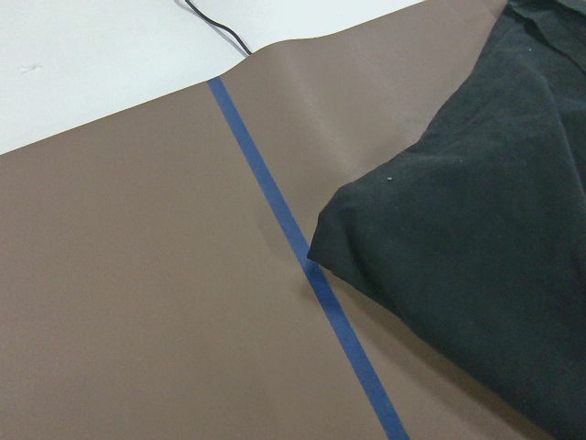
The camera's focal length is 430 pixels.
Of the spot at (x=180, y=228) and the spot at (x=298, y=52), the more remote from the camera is the spot at (x=298, y=52).
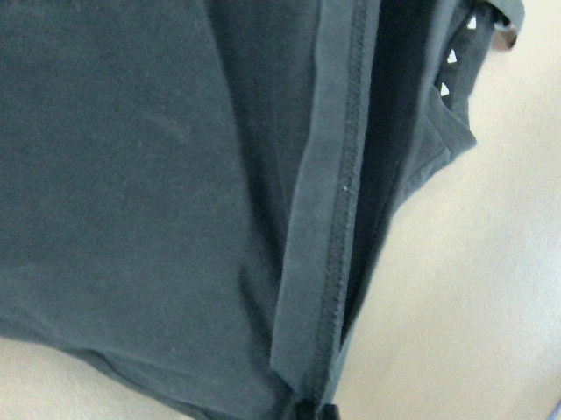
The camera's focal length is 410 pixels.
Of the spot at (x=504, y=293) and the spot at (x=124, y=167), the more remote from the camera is the spot at (x=504, y=293).
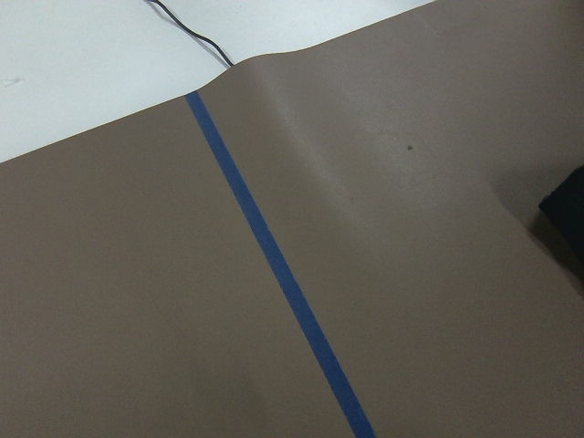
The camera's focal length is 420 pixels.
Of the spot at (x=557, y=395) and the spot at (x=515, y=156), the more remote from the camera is the spot at (x=515, y=156).
